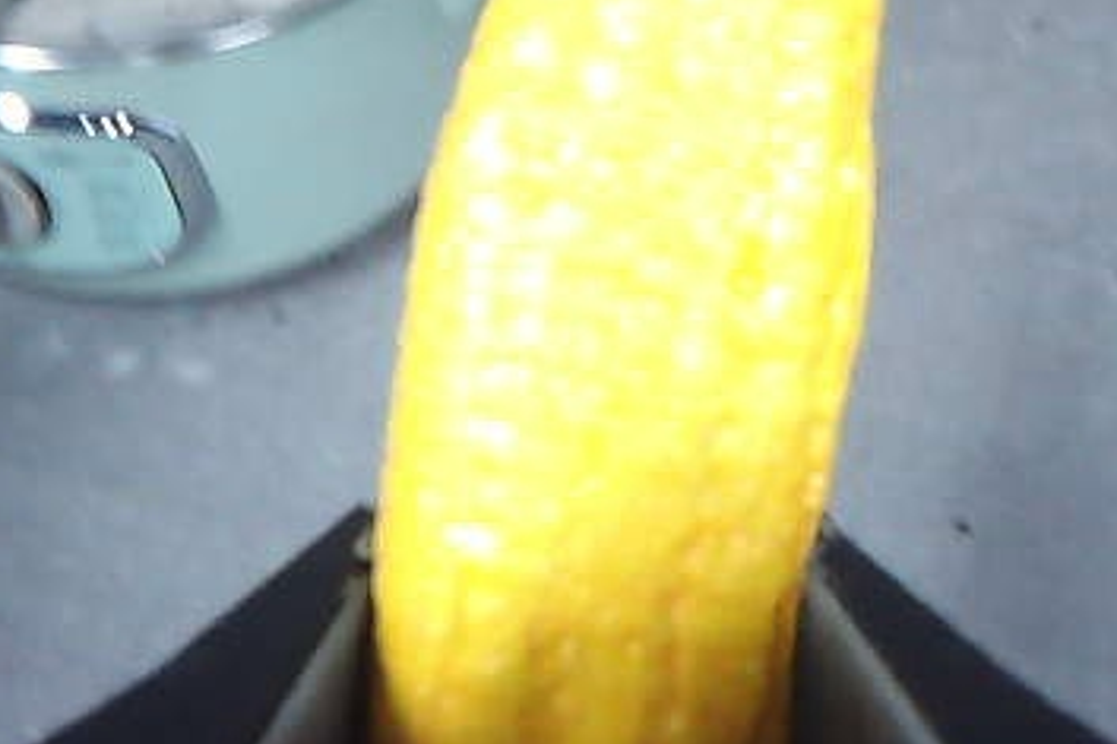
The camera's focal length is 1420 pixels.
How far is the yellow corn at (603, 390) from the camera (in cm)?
10.5
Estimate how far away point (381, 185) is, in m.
0.49
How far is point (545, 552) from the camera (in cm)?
9.9
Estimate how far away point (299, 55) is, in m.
0.42
